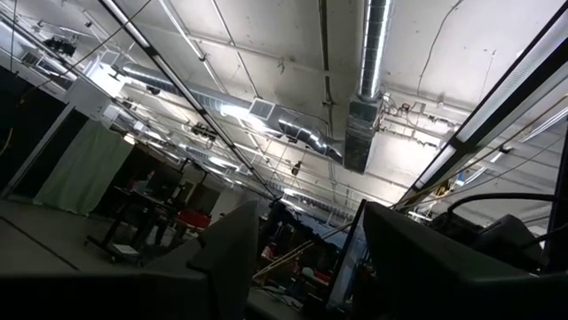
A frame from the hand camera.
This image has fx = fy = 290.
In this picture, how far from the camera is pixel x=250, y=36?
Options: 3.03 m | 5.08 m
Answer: 3.03 m
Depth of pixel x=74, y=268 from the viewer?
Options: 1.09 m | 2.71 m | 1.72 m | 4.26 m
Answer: 2.71 m
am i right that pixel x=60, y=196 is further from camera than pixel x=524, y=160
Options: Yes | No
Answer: Yes
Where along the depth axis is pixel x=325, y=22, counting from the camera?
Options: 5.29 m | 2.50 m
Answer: 2.50 m
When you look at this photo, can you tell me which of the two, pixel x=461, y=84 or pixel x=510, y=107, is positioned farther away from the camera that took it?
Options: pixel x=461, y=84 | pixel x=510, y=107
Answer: pixel x=461, y=84
